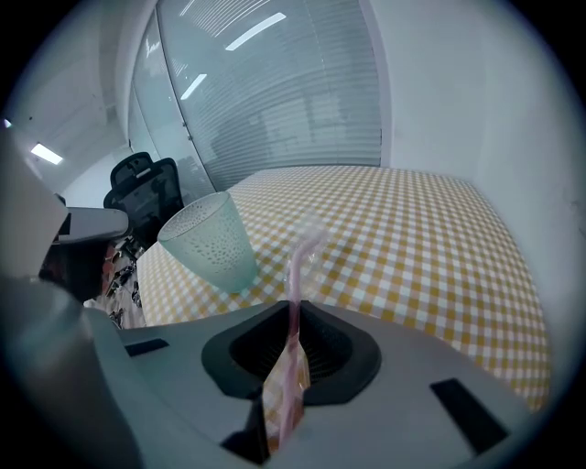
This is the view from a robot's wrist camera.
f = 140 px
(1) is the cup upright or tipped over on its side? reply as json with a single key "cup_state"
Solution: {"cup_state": "upright"}
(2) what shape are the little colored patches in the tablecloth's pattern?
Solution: small squares
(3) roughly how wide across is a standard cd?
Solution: about 12 cm
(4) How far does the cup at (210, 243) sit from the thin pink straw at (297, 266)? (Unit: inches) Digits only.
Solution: 2.8
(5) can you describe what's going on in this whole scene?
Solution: a wide-angle camera looks past a gray and black gripper, with a thin pinkish strip in front of it, toward a table covered in a yellow and white checkered cloth. a pale green translucent cup stands on the table. behind it are a white wall, glass panels with blinds, and a black office chair off to the left.
